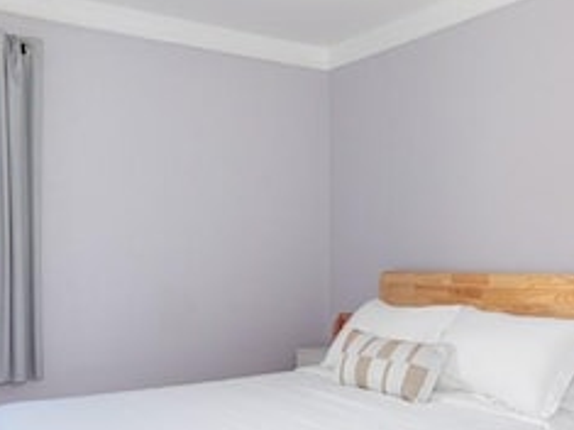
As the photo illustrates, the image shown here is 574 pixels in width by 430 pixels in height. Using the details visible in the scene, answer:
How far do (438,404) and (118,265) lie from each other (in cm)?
204

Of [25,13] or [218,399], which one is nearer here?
[218,399]

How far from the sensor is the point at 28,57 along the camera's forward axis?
384 centimetres

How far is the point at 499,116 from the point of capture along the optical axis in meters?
3.62

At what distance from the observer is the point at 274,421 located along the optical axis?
2.60 meters

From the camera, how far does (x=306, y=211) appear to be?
4782mm

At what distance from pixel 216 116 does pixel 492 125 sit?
1653mm

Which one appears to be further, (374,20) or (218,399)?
(374,20)

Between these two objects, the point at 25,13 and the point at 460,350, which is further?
the point at 25,13

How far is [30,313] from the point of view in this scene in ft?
12.3

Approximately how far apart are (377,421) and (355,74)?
8.70 ft

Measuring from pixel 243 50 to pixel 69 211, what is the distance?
1437 mm

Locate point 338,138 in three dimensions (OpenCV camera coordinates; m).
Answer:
(0.34, -0.49, 4.80)

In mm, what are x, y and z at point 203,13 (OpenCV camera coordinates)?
(-447, -1112, 4218)

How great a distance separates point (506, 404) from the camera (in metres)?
2.68

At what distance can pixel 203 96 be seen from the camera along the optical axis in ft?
14.5

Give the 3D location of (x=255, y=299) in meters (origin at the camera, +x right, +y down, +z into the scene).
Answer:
(-0.18, 0.52, 4.55)

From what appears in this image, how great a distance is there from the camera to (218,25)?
444 cm

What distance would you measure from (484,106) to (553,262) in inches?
35.0

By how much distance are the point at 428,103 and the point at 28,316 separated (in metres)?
2.36

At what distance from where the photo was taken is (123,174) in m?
4.16
